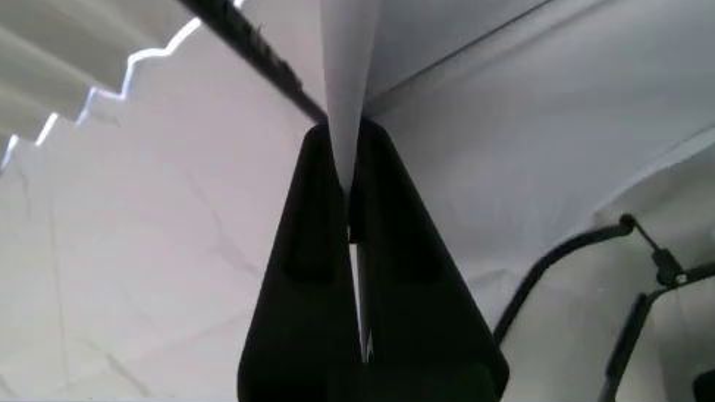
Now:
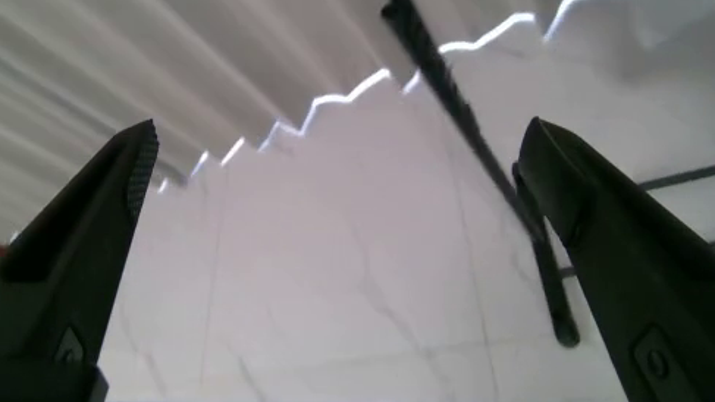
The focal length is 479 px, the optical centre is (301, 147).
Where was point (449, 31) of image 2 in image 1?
out of view
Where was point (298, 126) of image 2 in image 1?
[118, 90]
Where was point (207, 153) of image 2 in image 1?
[16, 136]
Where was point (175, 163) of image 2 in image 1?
out of view
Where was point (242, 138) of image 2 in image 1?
[55, 113]
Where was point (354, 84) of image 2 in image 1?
[170, 35]
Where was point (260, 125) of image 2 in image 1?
[72, 96]
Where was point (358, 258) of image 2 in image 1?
[208, 221]
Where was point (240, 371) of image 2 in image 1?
[110, 367]
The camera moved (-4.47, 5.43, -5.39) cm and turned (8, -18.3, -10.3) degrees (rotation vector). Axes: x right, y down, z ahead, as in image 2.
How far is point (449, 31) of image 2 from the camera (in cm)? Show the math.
Same point in image 1: out of view, so can't triangulate
Depth by eye ≈ 138.1 cm
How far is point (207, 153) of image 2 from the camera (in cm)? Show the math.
Same point in image 1: (16, 136)
Lens distortion: small
Without the rotation = (16, 136) rotated by (-8, 18.3, 10.3) degrees = (195, 168)
Disparity in y = 168 - 153 = 15 px
Pixels from centre = 168 - 147 = 21 px
Depth = (focal length * move down - pixels from centre * move ahead) / disparity = (479 * 5.43 - 21 * (-5.39)) / 15 = (2600.97 - (-113.19)) / 15 = 2714.16 / 15 = 180.9 cm
